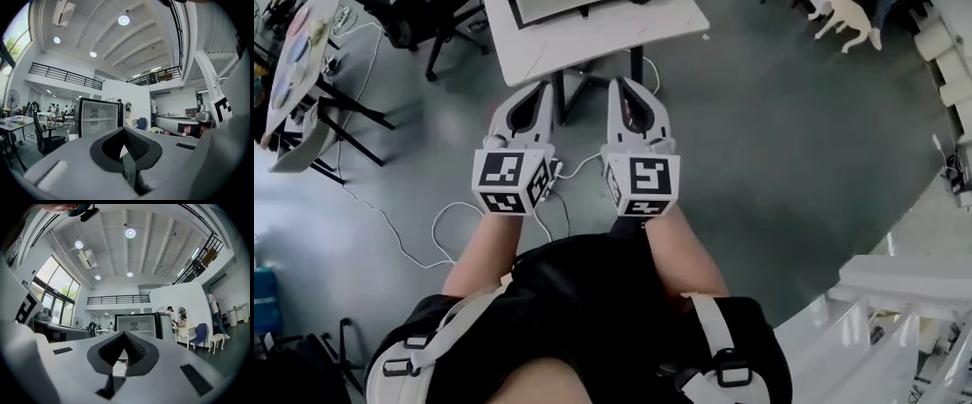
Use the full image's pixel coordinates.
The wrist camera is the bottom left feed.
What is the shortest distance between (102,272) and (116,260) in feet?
6.207

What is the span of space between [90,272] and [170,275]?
815.9 cm

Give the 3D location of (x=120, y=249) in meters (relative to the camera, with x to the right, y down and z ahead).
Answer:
(-0.340, -3.744, 3.294)

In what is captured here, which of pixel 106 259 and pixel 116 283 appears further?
pixel 116 283

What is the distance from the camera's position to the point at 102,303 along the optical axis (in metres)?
4.941

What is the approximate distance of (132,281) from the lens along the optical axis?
546.5 centimetres

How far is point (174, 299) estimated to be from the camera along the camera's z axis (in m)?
2.111

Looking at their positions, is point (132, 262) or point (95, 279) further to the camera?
point (95, 279)

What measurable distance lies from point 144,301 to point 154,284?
2053 mm

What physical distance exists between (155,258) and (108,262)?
12.758ft

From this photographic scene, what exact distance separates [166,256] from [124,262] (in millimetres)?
3507

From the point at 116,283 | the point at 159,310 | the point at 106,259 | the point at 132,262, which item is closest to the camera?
the point at 159,310

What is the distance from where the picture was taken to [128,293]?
509.9 cm

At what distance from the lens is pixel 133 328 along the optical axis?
707 millimetres

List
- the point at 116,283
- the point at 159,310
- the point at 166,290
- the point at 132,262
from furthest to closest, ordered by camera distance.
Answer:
1. the point at 116,283
2. the point at 132,262
3. the point at 159,310
4. the point at 166,290

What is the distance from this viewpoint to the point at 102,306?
484.4 cm

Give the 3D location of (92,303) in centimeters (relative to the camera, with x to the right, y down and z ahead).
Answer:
(-295.4, 9.0, 501.9)

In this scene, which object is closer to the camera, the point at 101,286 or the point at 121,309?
the point at 121,309

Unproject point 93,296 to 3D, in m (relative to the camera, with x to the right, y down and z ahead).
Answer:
(-3.058, -0.582, 5.256)

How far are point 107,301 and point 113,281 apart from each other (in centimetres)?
222.8

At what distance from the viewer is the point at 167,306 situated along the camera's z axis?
8.300 ft

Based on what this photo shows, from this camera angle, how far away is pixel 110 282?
18.614 ft
